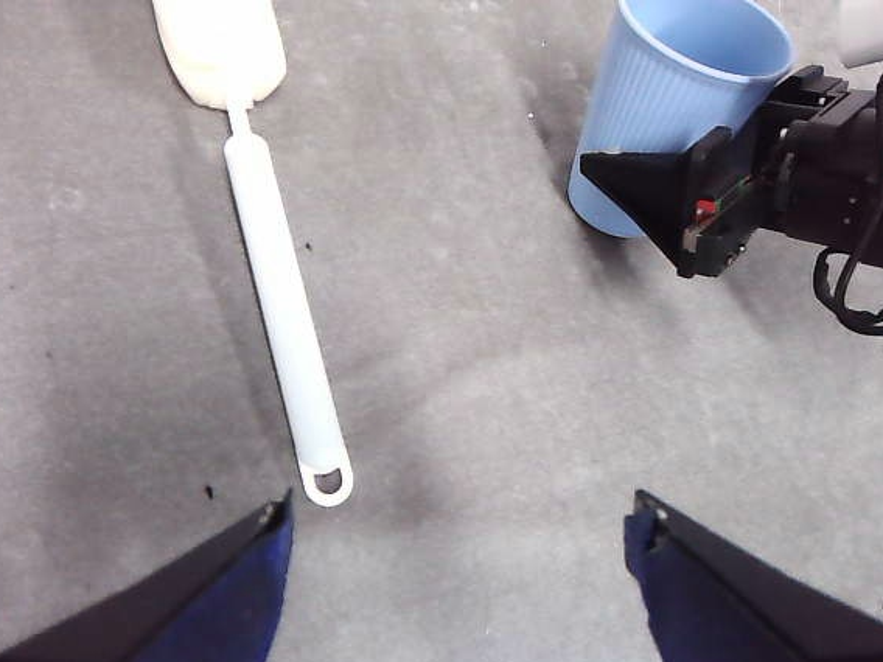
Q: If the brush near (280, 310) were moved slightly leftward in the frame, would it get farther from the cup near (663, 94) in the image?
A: Yes
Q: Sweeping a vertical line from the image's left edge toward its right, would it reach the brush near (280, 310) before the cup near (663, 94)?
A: Yes
